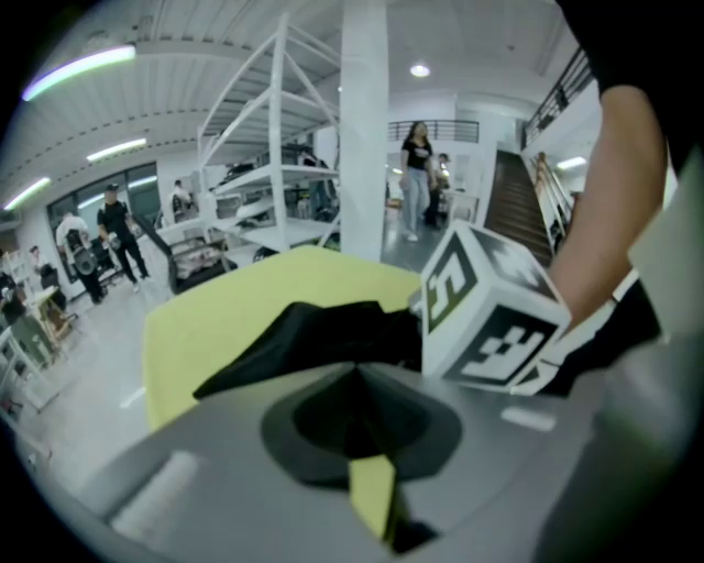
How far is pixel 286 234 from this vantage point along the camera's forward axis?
0.84 m

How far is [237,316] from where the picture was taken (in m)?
0.31

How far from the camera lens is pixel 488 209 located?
188.0 cm

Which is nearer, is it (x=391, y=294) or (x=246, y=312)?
(x=246, y=312)

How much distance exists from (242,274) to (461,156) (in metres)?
6.56

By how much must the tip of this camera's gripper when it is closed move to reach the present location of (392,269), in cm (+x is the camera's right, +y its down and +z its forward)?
(10.8, -9.1, 38.7)

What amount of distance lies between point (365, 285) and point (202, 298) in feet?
1.41

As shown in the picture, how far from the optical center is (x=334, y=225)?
1.17 meters

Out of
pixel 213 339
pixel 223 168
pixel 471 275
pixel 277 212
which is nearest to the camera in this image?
pixel 471 275

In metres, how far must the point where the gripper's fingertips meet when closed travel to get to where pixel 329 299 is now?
0.28

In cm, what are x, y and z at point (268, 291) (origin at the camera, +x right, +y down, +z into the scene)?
(-21.4, 2.4, 38.8)

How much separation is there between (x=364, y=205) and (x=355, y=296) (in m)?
0.80

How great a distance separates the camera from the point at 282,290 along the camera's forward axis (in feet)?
1.30

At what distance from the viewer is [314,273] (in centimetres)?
47.6

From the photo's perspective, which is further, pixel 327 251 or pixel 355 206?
pixel 355 206

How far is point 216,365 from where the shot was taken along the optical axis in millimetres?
207

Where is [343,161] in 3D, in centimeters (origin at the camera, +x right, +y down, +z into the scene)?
(-6.6, -76.9, 91.1)

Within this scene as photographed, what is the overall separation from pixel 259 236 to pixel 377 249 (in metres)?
0.89

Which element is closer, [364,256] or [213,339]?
[213,339]

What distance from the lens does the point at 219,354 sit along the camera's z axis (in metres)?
0.22

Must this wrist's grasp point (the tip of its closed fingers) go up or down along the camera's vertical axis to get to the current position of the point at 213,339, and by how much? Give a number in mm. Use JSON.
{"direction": "down", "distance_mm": 54}

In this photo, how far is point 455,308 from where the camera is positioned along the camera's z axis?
76 mm

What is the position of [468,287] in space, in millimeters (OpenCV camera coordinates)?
(54, 2, 69)

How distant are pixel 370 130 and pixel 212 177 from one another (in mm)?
4969

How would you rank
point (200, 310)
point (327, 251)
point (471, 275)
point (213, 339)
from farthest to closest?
point (327, 251) → point (200, 310) → point (213, 339) → point (471, 275)

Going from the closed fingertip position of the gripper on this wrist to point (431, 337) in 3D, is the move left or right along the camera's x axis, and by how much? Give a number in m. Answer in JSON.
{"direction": "right", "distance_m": 0.039}

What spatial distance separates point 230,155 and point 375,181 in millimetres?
1704
